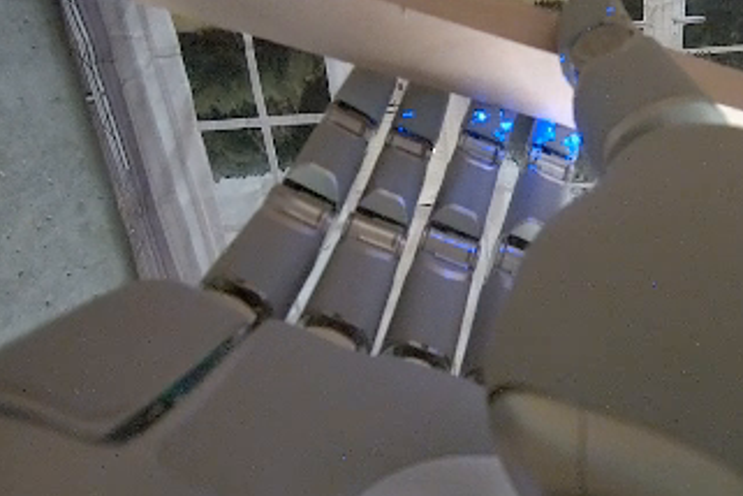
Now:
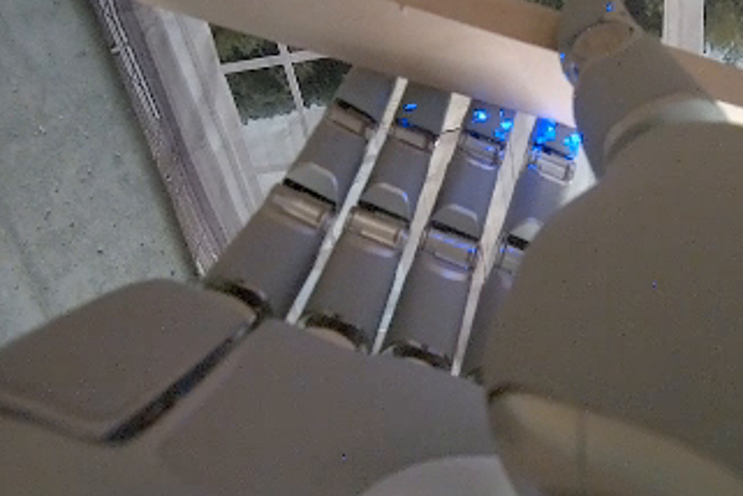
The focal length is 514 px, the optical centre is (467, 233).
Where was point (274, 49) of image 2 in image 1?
[253, 111]
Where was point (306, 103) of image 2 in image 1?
[281, 165]
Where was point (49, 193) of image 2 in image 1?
out of view
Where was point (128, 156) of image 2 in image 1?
[92, 204]
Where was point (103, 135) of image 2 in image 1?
[67, 182]
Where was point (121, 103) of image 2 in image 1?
[92, 150]
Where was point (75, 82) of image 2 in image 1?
[44, 127]
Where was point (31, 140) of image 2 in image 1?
out of view
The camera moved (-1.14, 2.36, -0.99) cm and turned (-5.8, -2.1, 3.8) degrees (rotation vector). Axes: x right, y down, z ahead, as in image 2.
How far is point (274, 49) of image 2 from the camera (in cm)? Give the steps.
In image 1: (253, 111)
Lens distortion: small, but non-square pixels can throw off triangulation
Depth by eye ~ 60.2 cm
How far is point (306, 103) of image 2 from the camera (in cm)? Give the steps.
In image 1: (281, 165)
Lens distortion: small, but non-square pixels can throw off triangulation
Depth by eye ~ 62.7 cm
